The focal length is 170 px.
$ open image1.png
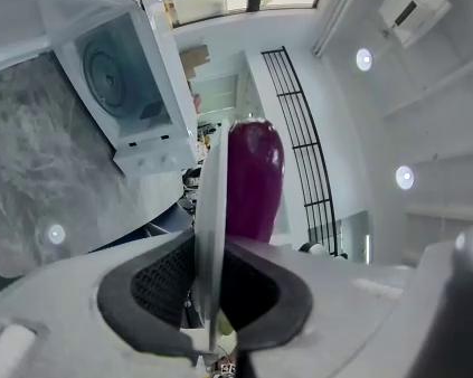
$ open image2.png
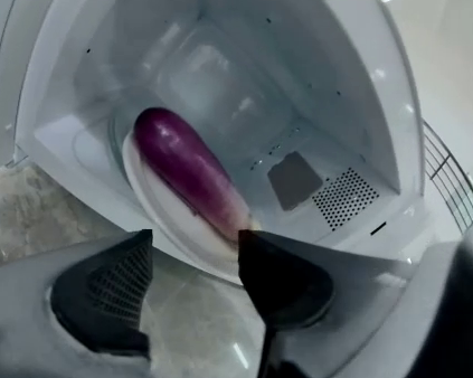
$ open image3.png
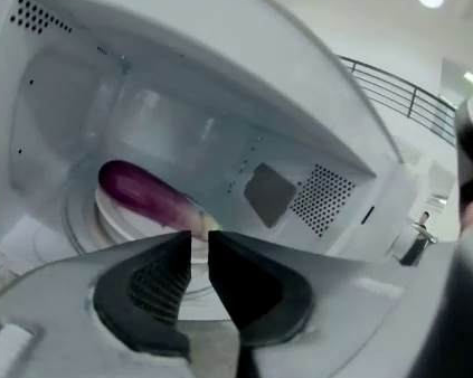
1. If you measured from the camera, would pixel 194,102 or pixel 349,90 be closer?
Pixel 349,90
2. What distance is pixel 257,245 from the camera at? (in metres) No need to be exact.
0.1 metres
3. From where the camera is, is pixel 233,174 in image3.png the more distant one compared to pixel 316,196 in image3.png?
Yes
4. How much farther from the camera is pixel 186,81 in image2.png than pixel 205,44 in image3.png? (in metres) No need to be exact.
0.2 metres
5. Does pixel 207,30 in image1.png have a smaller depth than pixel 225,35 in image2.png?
No
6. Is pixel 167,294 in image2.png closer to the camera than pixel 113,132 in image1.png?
Yes
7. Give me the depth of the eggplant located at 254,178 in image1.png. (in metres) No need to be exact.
0.1 metres
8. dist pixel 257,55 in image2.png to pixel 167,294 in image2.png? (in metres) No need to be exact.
0.3 metres
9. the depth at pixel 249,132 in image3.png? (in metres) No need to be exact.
0.3 metres
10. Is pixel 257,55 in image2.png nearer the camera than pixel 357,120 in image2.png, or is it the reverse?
Pixel 357,120 in image2.png
